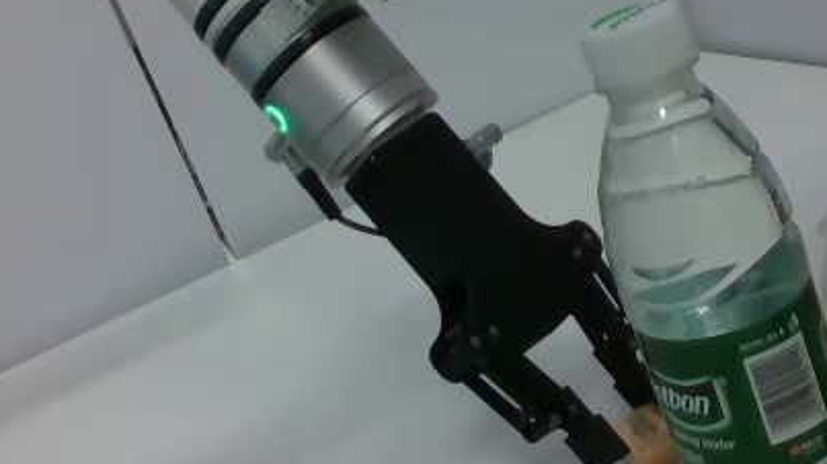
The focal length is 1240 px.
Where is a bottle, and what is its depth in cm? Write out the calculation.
Location: (702, 239)
Endpoints: (624, 306), (803, 246)
Size in the image = sqrt((803 - 624)**2 + (306 - 246)**2) = 189 px
Physical size ~ 5.9 cm
Distance from the camera = focal length * physical size / size in the image = 1240 * 5.9 / 189 = 38.7 cm
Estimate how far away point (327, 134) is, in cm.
45.9
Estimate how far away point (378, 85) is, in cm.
46.0
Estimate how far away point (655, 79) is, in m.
0.37
